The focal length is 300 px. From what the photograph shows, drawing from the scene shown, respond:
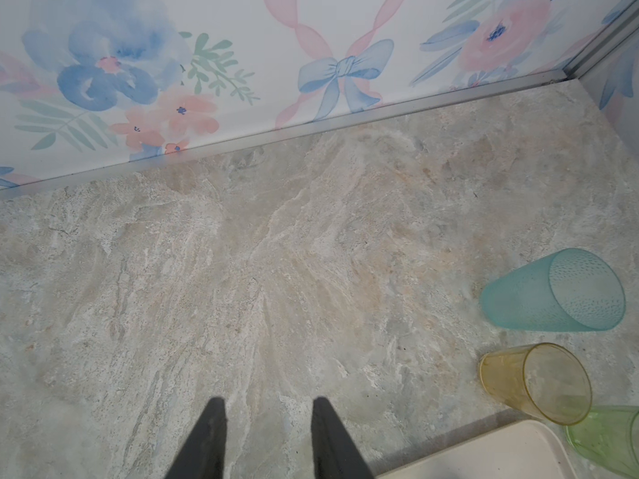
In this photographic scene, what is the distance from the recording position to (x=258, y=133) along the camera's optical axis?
0.483 m

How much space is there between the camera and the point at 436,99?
0.581m

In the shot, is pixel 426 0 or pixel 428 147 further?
pixel 428 147

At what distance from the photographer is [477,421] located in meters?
0.407

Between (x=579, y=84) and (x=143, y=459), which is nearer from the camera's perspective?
(x=143, y=459)

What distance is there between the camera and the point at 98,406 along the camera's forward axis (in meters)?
0.314

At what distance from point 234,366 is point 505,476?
336 mm

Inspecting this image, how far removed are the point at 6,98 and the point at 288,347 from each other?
42.0 centimetres

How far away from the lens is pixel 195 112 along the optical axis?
405 millimetres

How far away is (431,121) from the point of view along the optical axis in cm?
55.0

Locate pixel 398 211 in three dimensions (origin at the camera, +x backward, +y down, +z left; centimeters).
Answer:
(-48.1, -4.0, -11.5)

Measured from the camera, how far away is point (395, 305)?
43.2 centimetres

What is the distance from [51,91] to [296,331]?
1.285ft

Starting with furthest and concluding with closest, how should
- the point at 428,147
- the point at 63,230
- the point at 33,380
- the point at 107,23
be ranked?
the point at 428,147, the point at 63,230, the point at 33,380, the point at 107,23

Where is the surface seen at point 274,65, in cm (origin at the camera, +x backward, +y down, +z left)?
(-39.6, -21.7, 6.2)

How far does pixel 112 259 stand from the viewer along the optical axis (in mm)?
366

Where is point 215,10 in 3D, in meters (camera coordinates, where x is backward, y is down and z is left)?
(-0.305, -0.227, 0.110)

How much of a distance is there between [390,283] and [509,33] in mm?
428

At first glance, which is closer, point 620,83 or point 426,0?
point 426,0

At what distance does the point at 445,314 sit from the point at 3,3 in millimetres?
569

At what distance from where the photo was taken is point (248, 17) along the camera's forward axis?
327 millimetres

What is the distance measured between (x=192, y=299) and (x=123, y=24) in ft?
0.968

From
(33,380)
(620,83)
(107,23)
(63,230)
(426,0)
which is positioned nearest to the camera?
(107,23)
